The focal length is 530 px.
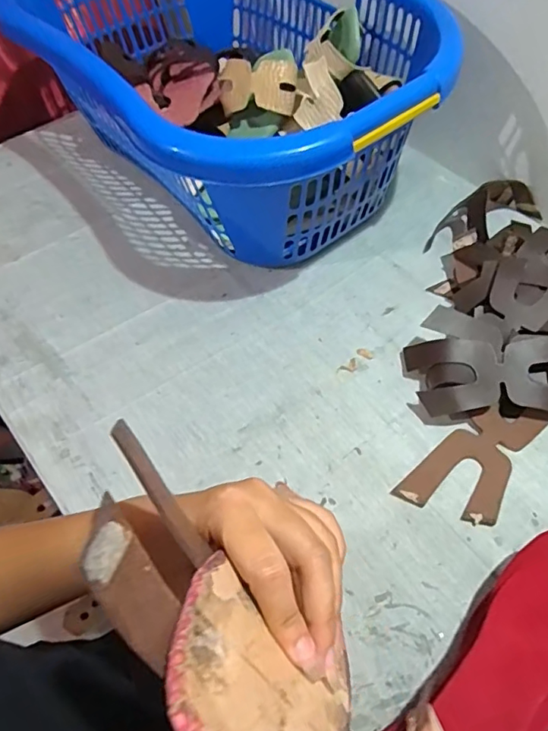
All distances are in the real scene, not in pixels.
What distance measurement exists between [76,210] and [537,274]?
2.070 ft

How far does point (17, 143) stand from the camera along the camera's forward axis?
2.919ft

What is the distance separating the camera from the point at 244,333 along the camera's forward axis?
644mm

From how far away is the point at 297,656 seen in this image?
0.677 feet

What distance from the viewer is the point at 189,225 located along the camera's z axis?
0.758 m

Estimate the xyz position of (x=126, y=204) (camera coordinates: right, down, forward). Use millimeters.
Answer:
(-215, -236, 791)

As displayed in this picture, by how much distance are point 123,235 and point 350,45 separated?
1.302 ft

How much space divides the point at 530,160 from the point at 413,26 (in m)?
0.222

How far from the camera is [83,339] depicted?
650 mm

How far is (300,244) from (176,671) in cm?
56.7

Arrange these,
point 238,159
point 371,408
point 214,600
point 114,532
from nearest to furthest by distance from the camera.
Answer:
point 114,532 → point 214,600 → point 238,159 → point 371,408

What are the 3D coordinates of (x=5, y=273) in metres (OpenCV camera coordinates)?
(-0.350, -0.120, 0.715)

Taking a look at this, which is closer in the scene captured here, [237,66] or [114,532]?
[114,532]

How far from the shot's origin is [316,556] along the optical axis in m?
0.223

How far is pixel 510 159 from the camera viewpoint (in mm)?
695

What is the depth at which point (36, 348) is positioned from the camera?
2.106 feet

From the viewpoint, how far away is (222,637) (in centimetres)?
18.2

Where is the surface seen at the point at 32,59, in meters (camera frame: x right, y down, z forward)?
(-0.422, -0.537, 0.953)

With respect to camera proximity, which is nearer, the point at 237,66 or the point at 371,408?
the point at 371,408

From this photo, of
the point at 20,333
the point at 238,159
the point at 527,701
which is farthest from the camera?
the point at 20,333

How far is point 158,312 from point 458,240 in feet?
1.265

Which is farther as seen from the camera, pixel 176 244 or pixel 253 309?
pixel 176 244

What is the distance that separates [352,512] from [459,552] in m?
0.104
